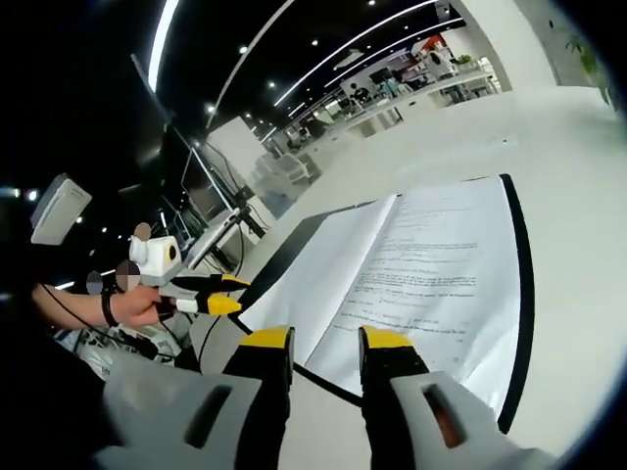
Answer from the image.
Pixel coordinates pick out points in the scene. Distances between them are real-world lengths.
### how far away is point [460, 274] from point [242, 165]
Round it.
Just about 4.57 meters.

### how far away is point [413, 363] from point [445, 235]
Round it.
Just about 0.18 meters.

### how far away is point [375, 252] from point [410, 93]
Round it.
Just about 2.91 meters.

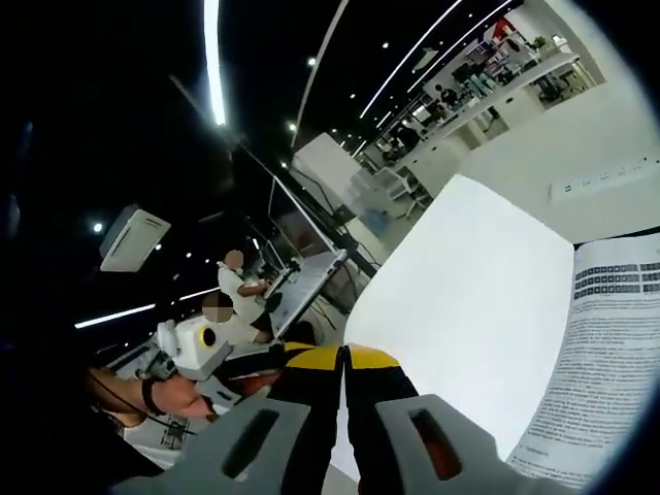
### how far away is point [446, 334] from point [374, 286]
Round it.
Just about 0.34 meters.

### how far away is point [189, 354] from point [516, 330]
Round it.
Just about 0.35 meters.

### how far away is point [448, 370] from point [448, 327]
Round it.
Just about 0.07 meters.

